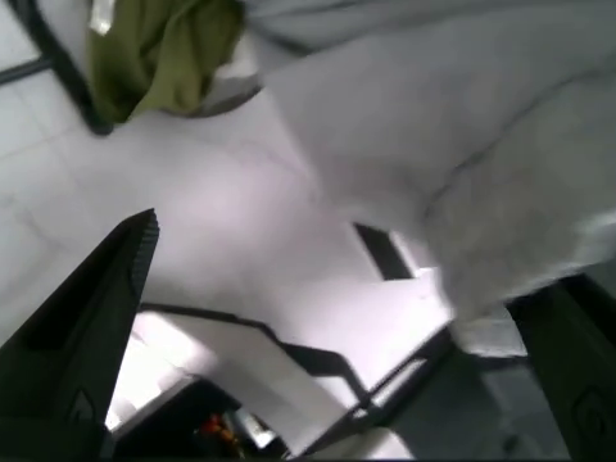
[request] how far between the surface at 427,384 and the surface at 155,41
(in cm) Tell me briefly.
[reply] About 33.1 cm.
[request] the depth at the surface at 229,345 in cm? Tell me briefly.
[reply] Depth: 48.4 cm.
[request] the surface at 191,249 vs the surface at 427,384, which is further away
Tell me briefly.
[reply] Farther: the surface at 191,249
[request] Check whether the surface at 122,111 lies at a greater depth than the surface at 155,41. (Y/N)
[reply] Y
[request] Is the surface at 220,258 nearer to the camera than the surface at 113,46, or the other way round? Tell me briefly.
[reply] The surface at 113,46, by the look of it.
